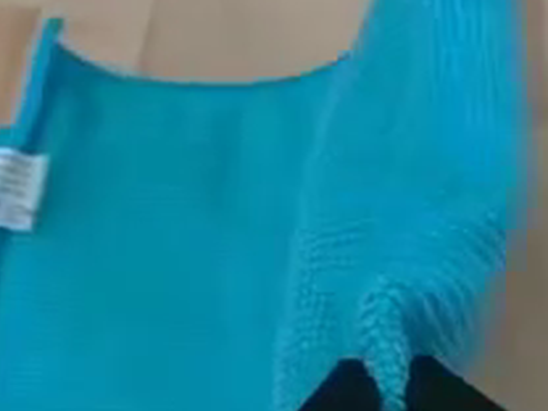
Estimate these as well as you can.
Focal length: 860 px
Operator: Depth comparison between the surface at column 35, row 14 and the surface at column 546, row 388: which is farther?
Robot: Between the surface at column 35, row 14 and the surface at column 546, row 388, the greater distance from the camera belongs to the surface at column 35, row 14.
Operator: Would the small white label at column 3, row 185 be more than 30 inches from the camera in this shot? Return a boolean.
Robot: False
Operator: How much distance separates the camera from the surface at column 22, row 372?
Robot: The camera sees the surface at column 22, row 372 at a depth of 9.0 inches.
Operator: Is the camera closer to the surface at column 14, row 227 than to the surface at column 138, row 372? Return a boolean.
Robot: False
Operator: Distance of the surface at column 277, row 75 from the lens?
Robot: The distance from the camera to the surface at column 277, row 75 is 11.0 inches.
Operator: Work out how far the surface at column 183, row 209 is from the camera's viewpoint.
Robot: The depth of the surface at column 183, row 209 is 9.9 inches.
